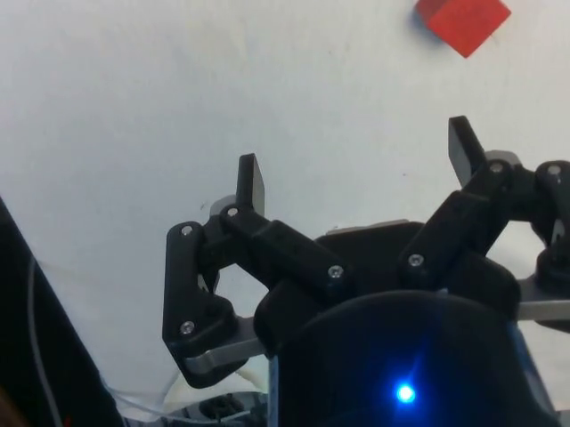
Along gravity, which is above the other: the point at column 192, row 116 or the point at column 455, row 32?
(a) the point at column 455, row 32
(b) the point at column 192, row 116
(a) the point at column 455, row 32
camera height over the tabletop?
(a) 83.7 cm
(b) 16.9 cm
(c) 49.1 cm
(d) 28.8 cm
(c) 49.1 cm
